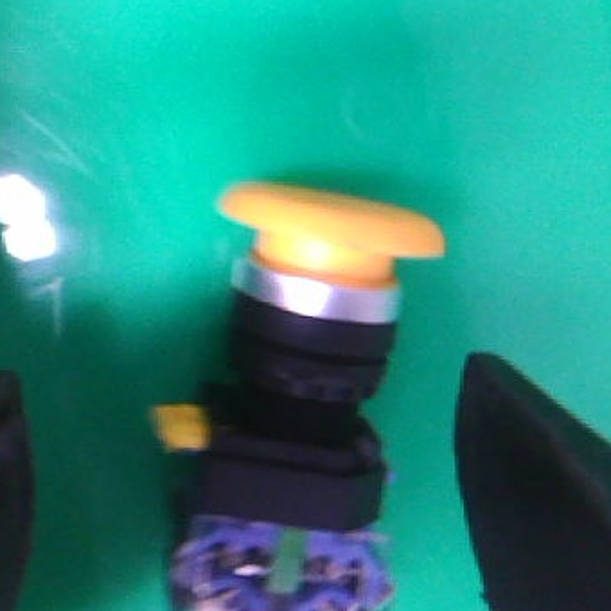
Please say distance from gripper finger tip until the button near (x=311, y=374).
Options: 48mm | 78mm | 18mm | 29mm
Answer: 29mm
